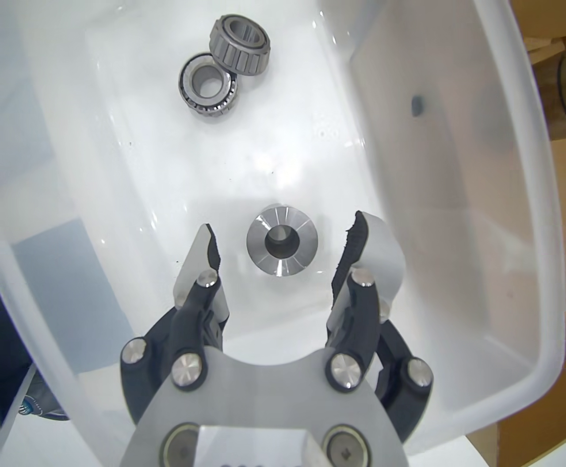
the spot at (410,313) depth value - 160 mm
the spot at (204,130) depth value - 150 mm
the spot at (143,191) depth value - 155 mm
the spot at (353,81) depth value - 142 mm
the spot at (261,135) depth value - 151 mm
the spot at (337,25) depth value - 134 mm
